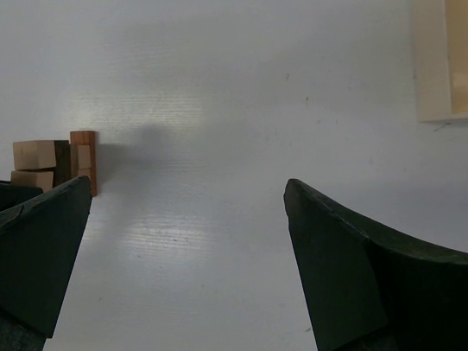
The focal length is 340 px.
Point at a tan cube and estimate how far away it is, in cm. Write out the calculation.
Position in the image: (31, 154)
Edges: (33, 141), (35, 169)
Span in the image = √((35 − 33)² + (169 − 141)²) = 28 px
Actual span ≈ 2.8 cm
Depth = focal length × actual span / span in the image = 340 × 2.8 / 28 = 34.0 cm
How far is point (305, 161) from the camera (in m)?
0.408
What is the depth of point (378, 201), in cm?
39.2
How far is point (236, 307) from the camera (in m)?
0.427
